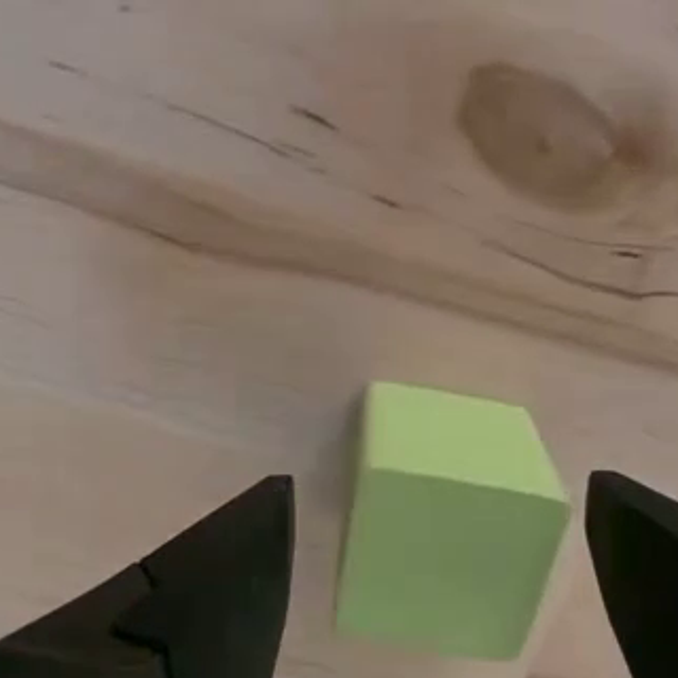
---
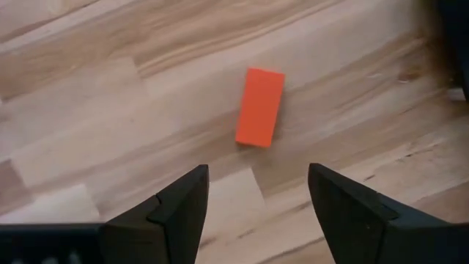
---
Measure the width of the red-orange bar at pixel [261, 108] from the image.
About 0.030 m
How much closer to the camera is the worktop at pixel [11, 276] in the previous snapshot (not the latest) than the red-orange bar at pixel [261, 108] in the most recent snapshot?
0.075 m
